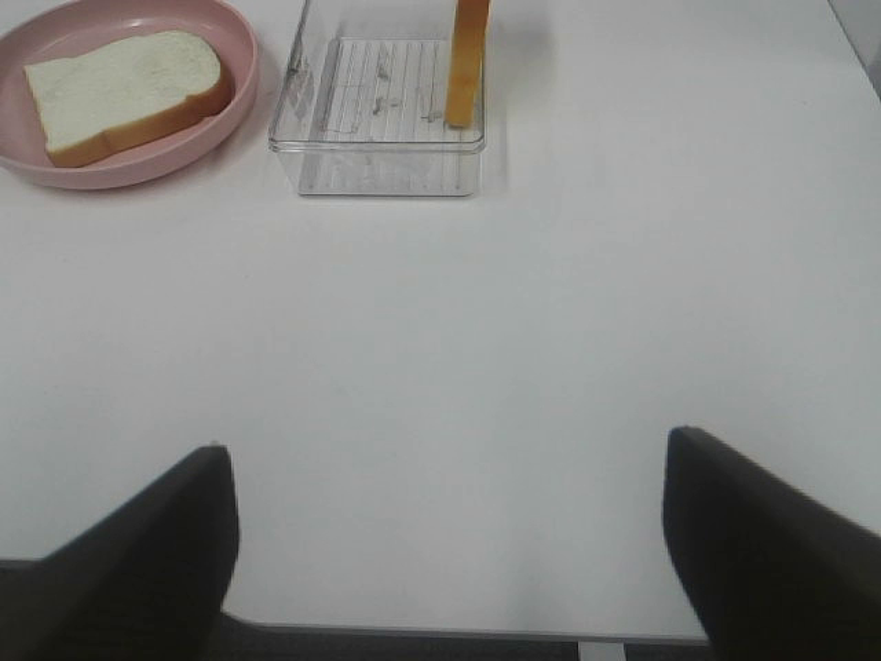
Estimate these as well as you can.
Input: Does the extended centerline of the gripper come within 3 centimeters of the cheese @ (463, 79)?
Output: Nope
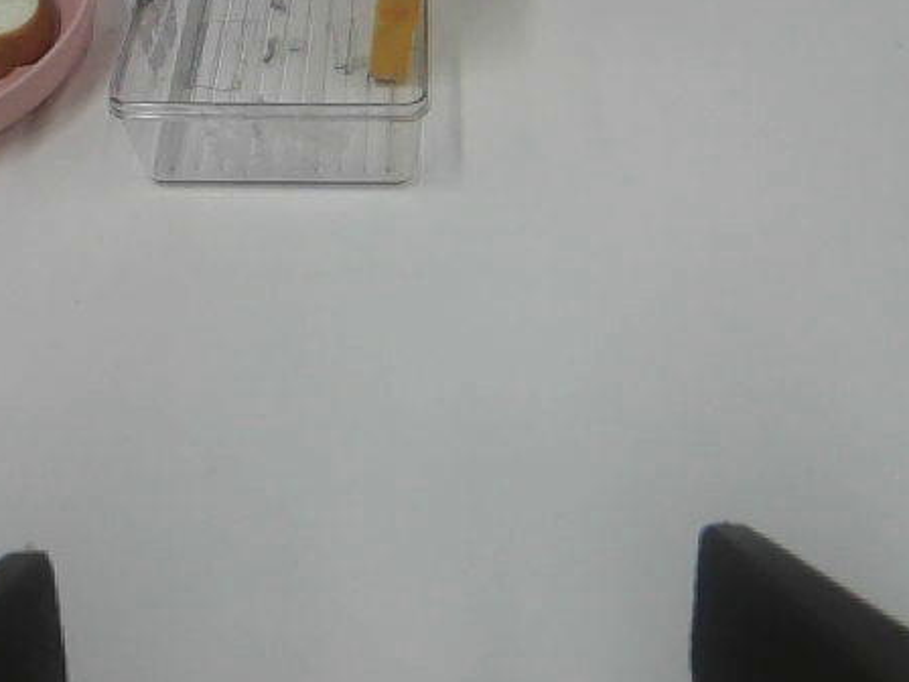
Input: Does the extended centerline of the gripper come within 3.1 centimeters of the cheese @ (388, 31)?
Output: Nope
